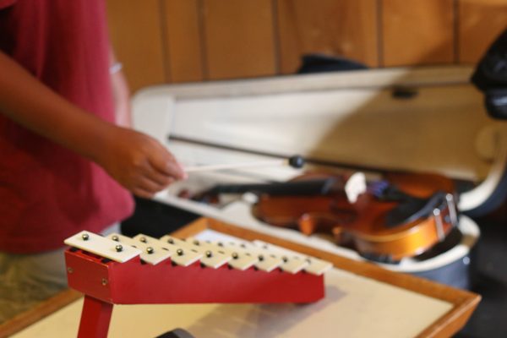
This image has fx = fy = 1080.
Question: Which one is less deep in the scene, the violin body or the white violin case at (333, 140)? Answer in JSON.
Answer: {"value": "violin body"}

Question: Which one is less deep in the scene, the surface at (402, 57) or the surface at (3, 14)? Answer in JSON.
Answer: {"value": "surface at (3, 14)"}

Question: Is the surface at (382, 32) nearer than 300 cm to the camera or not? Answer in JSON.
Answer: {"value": true}

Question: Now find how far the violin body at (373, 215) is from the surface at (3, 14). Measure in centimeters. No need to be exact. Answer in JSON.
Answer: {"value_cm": 67}

